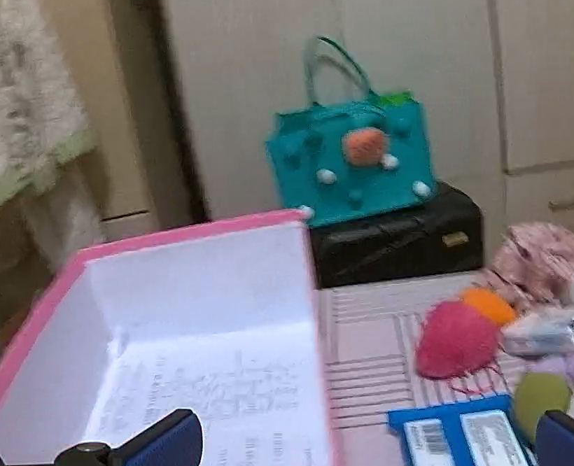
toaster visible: no
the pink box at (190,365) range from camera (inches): 16.9
